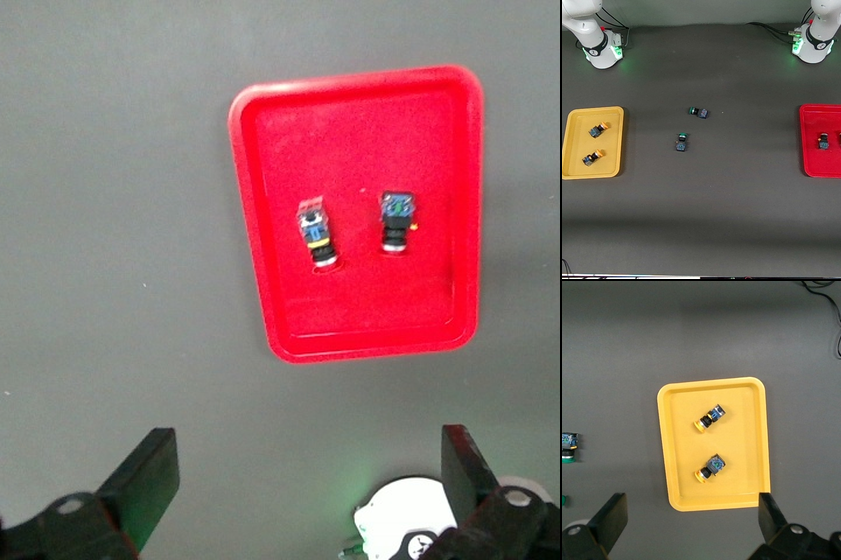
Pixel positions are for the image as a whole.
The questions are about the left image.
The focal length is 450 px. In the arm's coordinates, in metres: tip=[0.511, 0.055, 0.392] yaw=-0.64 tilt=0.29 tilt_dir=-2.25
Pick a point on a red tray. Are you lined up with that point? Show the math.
Red tray: at (355, 128)
Going straight down, the gripper lands at: (333, 214)
Error right in the image ≈ 0.026 m
Error up in the image ≈ 0.097 m
Image right, in the arm's axes = (cos(yaw), sin(yaw)) = (cos(-0.64), sin(-0.64)) = (0.802, -0.597)
Image up, in the arm's axes = (-sin(yaw), cos(yaw)) = (0.597, 0.802)
Move = error right × image right + error up × image up = 0.026 × (0.802, -0.597) + 0.097 × (0.597, 0.802) = (0.079, 0.062) m
New position = tip + move = (0.511, 0.055) + (0.079, 0.062) = (0.590, 0.117) m
Length of the move = √(0.079² + 0.062²) = 0.100 m
Lined up (within 0.02 m)? 0.100 ≥ 0.02, so no
